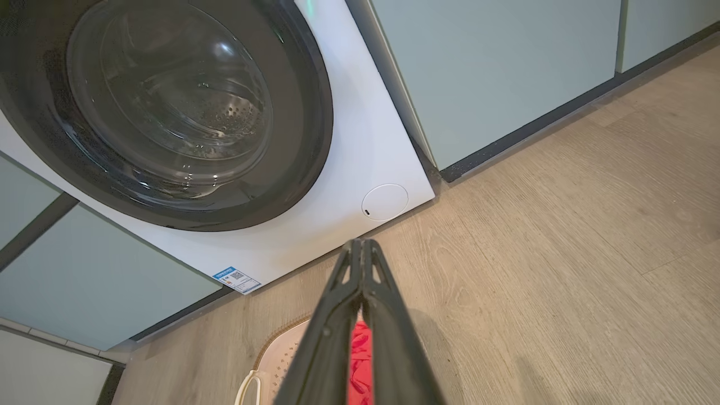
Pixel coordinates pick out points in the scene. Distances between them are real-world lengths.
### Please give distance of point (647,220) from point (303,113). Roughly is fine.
0.61 m

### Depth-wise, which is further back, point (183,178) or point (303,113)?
point (183,178)

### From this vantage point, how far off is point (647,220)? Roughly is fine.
0.45 m

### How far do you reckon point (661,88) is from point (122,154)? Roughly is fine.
1.13 m

